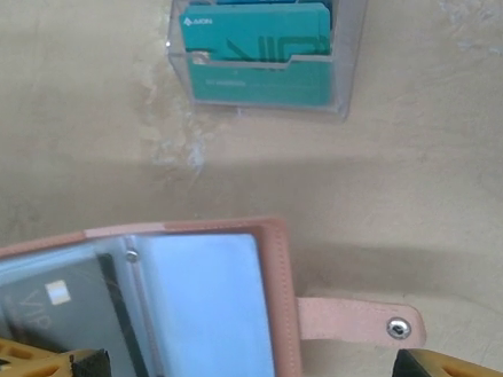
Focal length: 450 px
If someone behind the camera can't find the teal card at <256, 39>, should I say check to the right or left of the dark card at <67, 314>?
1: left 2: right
2
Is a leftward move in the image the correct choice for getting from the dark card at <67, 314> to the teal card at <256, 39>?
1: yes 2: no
2
